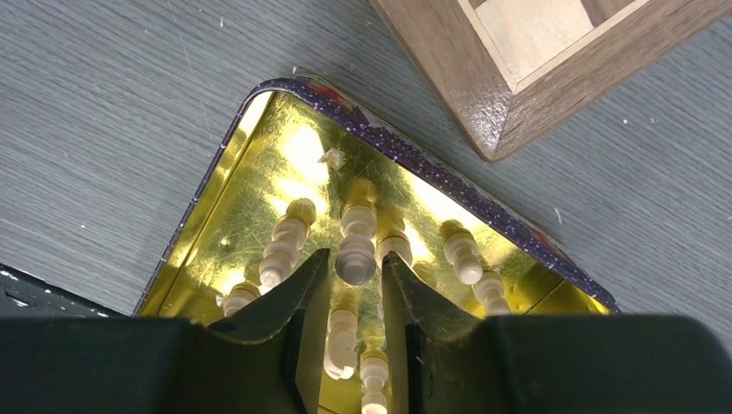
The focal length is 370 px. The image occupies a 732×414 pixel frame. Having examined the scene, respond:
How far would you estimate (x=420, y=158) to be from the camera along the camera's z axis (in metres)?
0.141

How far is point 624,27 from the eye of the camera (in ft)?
0.423

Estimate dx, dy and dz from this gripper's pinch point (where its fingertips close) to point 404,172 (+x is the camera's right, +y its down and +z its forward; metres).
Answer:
(0.023, -0.036, 0.025)

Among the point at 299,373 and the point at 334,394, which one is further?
the point at 334,394

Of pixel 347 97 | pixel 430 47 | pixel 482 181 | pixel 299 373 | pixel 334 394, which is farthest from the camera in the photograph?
pixel 334 394

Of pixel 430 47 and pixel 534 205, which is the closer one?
pixel 430 47

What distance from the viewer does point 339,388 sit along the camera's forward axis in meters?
0.235

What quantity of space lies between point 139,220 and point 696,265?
0.961 ft

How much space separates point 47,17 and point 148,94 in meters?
0.048

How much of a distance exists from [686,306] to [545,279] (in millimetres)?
85

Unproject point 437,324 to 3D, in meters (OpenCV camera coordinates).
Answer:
(0.015, 0.022, 0.073)

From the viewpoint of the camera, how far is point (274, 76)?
0.163 metres

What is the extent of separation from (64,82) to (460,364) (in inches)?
8.08

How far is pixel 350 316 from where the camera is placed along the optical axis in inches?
8.01

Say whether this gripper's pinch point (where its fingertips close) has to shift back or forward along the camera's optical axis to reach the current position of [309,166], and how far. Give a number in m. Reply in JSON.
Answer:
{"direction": "forward", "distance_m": 0.026}

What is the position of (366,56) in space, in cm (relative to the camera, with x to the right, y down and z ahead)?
(0.2, -6.6, 15.9)

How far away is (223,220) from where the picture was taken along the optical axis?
0.621 ft

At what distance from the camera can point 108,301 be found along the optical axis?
0.215m

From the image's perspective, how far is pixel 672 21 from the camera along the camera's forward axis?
12.8cm

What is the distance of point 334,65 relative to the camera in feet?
0.528

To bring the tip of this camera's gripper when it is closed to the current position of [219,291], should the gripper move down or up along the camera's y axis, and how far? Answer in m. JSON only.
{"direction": "down", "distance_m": 0.026}

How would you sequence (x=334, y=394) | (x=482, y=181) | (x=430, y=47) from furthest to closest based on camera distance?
(x=334, y=394), (x=482, y=181), (x=430, y=47)

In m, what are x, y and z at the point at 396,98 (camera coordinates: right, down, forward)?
(0.016, -0.050, 0.166)

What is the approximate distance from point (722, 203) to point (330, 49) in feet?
0.660

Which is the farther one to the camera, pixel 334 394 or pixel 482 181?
pixel 334 394

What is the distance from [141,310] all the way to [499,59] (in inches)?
6.82

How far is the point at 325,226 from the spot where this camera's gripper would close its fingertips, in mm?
43
